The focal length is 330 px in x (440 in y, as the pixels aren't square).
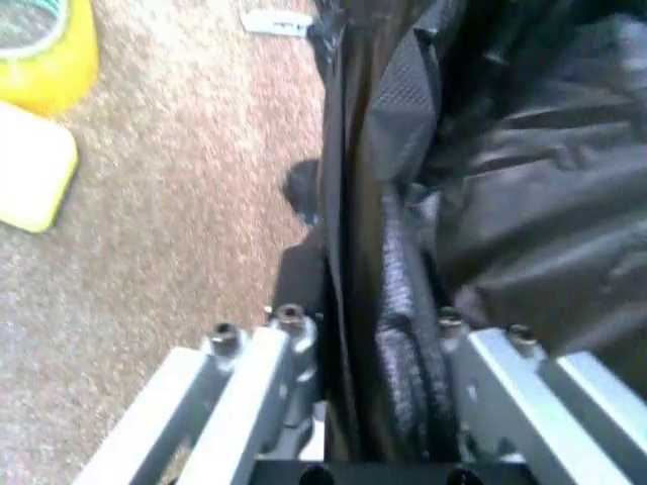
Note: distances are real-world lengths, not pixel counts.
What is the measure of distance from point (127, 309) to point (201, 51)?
0.779ft

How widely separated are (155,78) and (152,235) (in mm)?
137

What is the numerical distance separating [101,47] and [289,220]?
0.781ft

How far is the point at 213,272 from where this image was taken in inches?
13.09

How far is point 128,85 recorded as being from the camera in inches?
13.53

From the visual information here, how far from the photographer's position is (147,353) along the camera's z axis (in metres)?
0.290

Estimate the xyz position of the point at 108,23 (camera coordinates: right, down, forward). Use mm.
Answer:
(-228, -177, 349)

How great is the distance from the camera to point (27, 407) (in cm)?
25.2

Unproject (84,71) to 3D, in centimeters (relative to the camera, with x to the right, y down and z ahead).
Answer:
(-22.8, -12.5, 31.4)

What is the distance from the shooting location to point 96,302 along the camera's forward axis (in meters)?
0.285

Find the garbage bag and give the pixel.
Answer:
(526,192)

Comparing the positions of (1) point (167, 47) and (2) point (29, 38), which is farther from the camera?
(1) point (167, 47)

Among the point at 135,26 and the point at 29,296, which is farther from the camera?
the point at 135,26

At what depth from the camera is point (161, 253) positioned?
1.037 ft

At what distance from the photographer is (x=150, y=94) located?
351 mm

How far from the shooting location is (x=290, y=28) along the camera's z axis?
44.9cm

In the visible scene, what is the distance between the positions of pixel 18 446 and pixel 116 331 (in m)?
0.084

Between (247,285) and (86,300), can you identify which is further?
(247,285)
